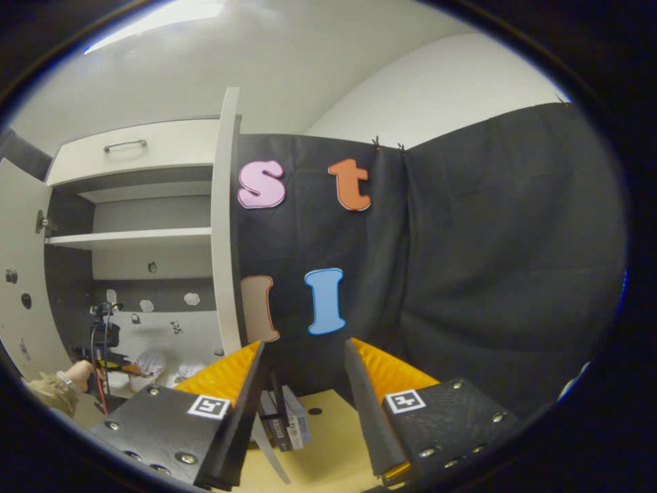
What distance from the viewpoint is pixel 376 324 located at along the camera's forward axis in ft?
2.84

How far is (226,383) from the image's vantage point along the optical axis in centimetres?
8.1

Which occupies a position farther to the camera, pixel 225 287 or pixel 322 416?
pixel 322 416

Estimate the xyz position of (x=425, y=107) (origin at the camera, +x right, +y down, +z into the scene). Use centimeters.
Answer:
(60.8, -92.8, 96.7)

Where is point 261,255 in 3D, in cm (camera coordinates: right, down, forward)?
(-22.4, 3.2, 70.5)

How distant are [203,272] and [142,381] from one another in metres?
0.45

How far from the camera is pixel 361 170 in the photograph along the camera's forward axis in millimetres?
924

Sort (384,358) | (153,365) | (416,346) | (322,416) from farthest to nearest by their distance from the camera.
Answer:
1. (416,346)
2. (322,416)
3. (153,365)
4. (384,358)

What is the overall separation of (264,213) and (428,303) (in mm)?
759

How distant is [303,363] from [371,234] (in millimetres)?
654

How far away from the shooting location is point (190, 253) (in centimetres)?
57.6

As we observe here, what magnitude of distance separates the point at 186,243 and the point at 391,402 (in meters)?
0.56

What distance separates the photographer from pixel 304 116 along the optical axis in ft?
6.41

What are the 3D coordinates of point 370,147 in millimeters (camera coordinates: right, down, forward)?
(229, -572, 1013)

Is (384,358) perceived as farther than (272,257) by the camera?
No

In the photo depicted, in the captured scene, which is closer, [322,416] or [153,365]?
[153,365]

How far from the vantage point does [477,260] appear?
68.2 cm

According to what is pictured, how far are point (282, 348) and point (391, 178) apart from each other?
0.96m

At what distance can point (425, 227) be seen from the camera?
2.926 ft

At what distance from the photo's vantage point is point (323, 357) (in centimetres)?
78.3

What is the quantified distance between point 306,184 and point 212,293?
1.830ft

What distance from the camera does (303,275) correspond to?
0.77 meters

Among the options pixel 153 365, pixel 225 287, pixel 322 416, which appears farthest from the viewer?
pixel 322 416
